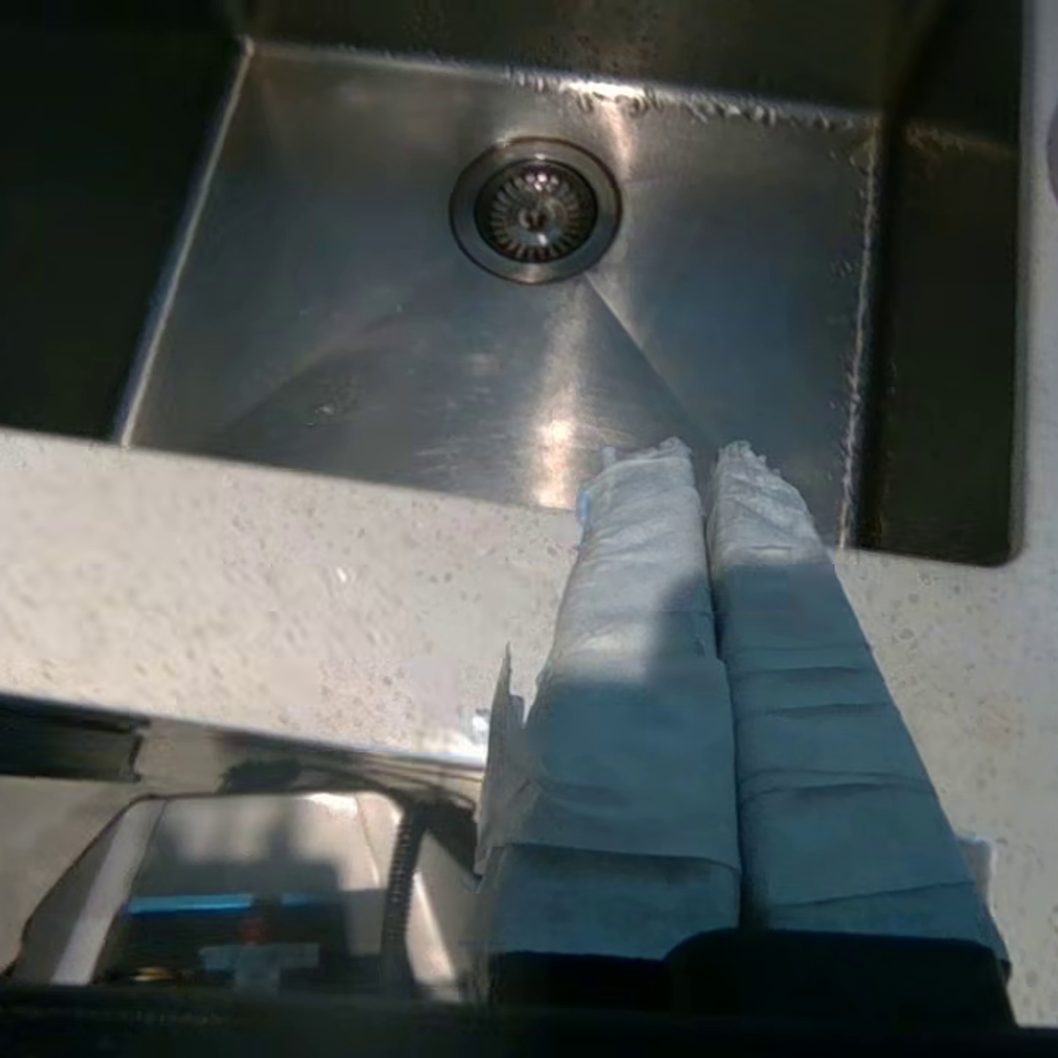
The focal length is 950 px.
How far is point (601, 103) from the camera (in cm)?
68.1
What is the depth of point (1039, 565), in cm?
35.4
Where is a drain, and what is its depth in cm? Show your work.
Pixel: (537, 196)
Endpoints: (451, 210), (617, 210)
Size in the image = 617 - 451 = 166 px
Physical size ≈ 11.5 cm
Depth = focal length · physical size / size in the image = 950 · 11.5 / 166 = 65.8 cm
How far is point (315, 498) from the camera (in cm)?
36.2
